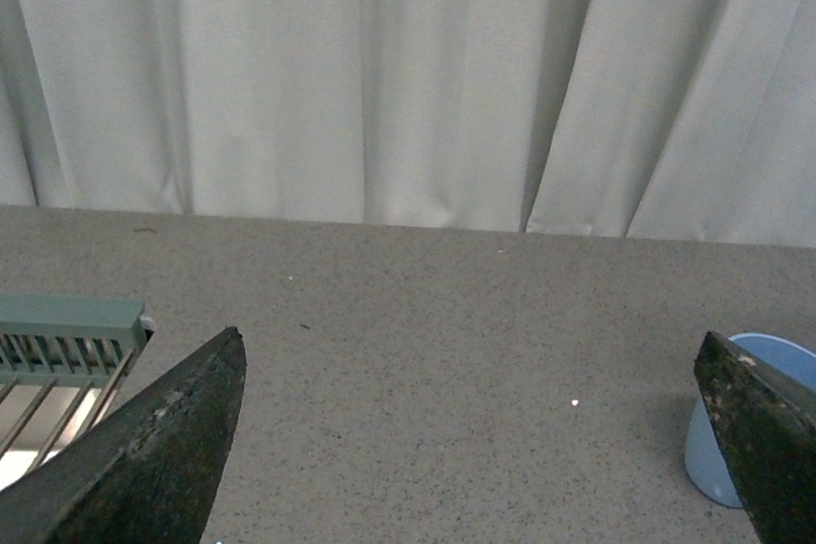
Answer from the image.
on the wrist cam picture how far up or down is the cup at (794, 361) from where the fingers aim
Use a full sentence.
The vertical component of the cup at (794, 361)'s offset from the gripper axis, in the wrist image, is 7.1 in down.
